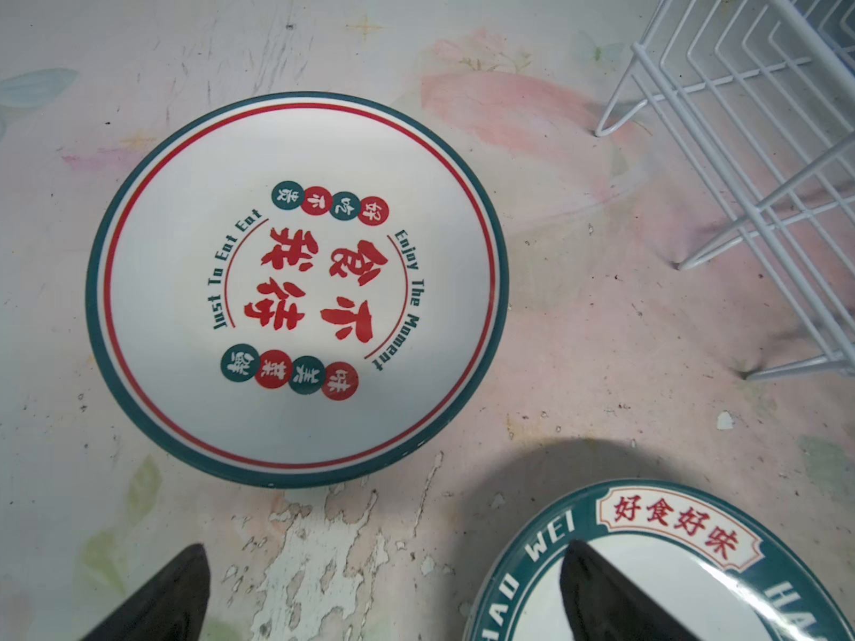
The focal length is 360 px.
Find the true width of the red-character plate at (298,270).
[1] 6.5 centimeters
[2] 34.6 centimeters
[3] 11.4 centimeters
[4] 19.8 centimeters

[4]

